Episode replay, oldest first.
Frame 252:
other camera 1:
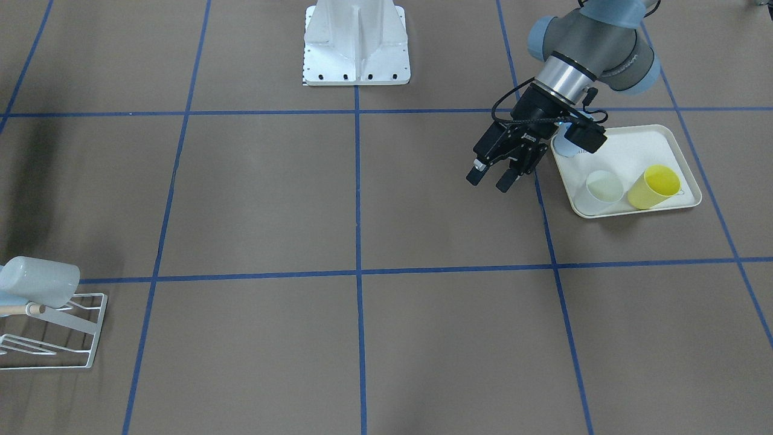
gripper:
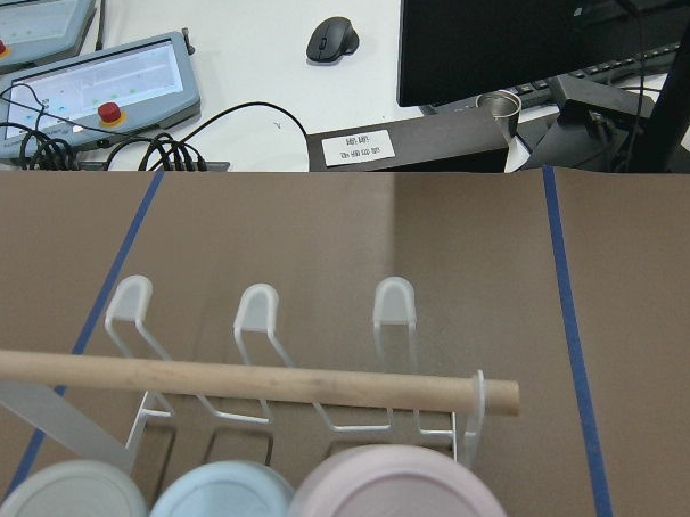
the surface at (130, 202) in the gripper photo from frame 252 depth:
541 mm
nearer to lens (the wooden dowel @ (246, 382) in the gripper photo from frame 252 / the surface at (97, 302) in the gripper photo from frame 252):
The wooden dowel @ (246, 382) in the gripper photo from frame 252
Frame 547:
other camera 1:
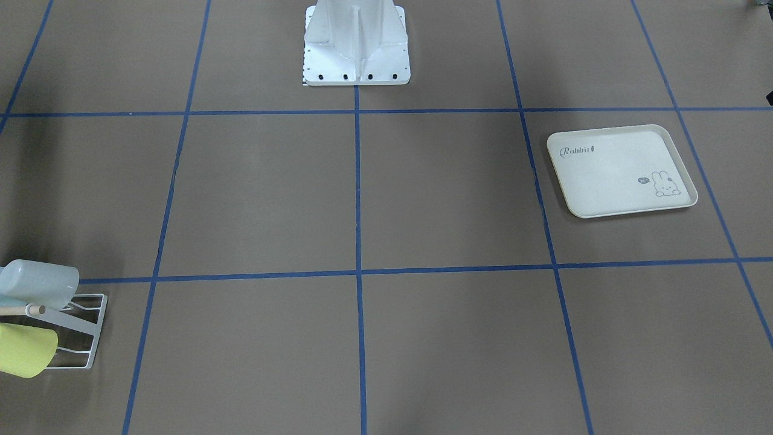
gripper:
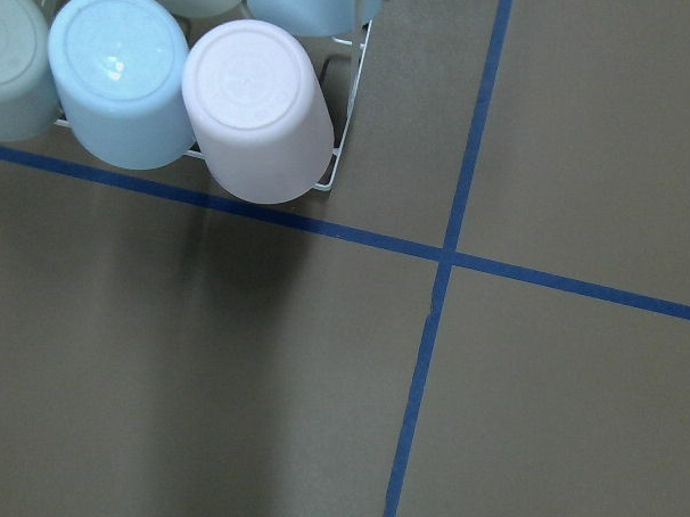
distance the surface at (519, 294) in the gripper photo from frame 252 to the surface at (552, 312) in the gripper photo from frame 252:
29 mm
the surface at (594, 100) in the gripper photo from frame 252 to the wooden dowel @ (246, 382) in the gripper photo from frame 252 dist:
597 mm
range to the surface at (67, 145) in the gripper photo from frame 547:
381 mm
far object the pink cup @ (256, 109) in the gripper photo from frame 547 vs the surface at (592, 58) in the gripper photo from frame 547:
The surface at (592, 58) in the gripper photo from frame 547
